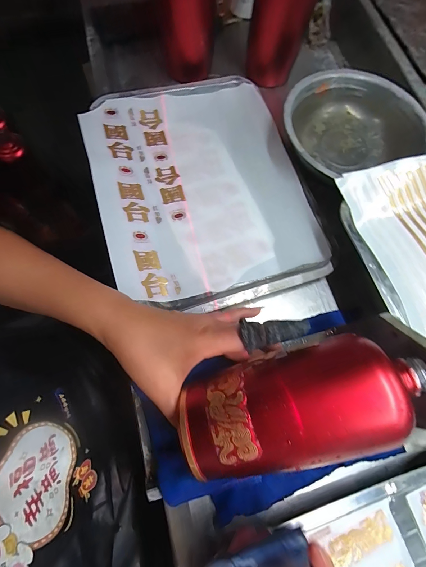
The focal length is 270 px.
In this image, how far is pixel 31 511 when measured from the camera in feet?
0.67

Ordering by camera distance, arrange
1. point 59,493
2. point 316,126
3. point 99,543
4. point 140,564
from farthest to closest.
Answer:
1. point 316,126
2. point 140,564
3. point 99,543
4. point 59,493

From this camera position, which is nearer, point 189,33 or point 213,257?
point 213,257

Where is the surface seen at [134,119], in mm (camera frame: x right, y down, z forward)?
(-115, -239, 392)

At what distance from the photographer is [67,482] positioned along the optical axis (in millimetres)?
248

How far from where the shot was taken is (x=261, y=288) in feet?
1.04

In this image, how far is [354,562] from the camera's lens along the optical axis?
0.846ft

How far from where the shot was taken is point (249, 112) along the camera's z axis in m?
0.41

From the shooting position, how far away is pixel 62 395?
0.891 feet

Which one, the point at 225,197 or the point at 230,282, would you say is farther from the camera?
the point at 225,197

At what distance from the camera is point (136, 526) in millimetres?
339

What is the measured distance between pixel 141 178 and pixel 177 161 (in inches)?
2.32

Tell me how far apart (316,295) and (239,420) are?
0.660 ft

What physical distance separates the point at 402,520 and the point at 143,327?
321 millimetres

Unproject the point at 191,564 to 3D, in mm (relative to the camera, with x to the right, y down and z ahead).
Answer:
(-19, 257, 245)

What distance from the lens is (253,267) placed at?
341 mm

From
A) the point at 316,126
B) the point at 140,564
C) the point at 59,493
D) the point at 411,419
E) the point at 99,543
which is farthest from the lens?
the point at 316,126

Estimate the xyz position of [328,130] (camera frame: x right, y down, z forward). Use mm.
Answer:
(174, -231, 406)

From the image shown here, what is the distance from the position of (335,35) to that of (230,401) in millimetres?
712

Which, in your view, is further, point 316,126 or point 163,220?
point 316,126

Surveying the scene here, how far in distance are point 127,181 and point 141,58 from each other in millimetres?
261

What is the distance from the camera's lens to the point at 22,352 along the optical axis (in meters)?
0.25

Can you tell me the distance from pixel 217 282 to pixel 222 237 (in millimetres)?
65
